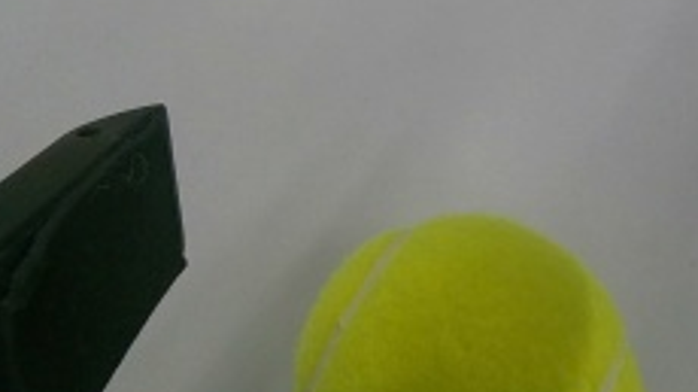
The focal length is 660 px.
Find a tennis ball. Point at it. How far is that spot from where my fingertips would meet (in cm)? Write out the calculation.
Where the fingertips would meet: at (483, 133), depth ≈ 11.2 cm
Tennis ball: at (471, 357), depth ≈ 10.2 cm
Forward = object depth - fingertip depth = 10.2 - 11.2 = -1.0 cm
Right of the fingertips ≈ -0.3 cm
Down from the fingertips ≈ 3.4 cm
Straight-line distance = sqrt(forward^2 + right^2 + down^2) = sqrt((-1.0)^2 + (-0.3)^2 + 3.4^2) = 3.6 cm
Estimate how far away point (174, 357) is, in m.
0.153
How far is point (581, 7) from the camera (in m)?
0.221
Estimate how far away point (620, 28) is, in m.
0.220
